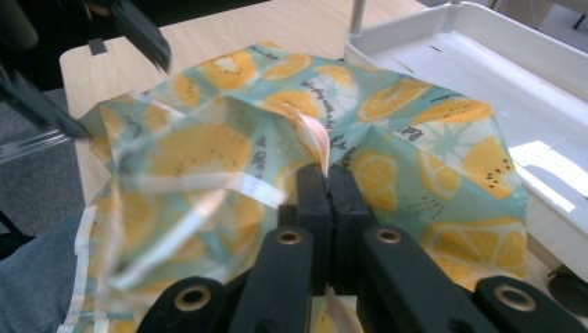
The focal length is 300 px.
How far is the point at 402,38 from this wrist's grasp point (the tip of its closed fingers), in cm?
35.1

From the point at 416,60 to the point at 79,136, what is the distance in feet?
1.17

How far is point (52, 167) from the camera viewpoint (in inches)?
47.44

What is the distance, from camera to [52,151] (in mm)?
1254

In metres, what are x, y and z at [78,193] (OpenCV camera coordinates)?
(-0.805, 0.103, 1.121)

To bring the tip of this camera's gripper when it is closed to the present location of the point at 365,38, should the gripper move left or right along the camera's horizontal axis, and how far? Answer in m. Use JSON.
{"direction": "right", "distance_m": 0.075}

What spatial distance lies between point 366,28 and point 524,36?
0.631 feet

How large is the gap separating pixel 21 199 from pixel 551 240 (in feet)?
4.90

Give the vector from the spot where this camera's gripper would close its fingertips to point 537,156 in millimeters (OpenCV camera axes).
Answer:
(213, -16, 160)

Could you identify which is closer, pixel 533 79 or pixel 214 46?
pixel 533 79

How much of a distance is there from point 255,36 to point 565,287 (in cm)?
45.9

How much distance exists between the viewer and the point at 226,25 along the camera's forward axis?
1.604 feet

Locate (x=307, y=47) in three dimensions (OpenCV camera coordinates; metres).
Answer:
(0.021, -0.176, 0.449)

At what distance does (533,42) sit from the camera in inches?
13.82

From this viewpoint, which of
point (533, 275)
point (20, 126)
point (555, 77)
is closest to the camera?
point (533, 275)

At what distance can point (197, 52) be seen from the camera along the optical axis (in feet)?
1.44

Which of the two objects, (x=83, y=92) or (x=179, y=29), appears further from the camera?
(x=179, y=29)

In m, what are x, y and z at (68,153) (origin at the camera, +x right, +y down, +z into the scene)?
(-0.939, -0.054, 1.250)

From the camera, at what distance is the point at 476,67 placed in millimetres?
363

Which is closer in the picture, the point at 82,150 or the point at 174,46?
the point at 82,150

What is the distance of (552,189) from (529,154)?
0.04 m

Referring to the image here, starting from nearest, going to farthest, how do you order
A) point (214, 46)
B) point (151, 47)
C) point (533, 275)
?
1. point (151, 47)
2. point (533, 275)
3. point (214, 46)

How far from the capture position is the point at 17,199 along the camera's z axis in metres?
1.11

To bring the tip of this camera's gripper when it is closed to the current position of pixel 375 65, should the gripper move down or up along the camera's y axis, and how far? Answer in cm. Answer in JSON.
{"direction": "up", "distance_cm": 10.6}

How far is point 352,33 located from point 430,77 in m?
0.10

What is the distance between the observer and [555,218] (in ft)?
0.66

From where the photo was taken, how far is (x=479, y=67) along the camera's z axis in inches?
14.29
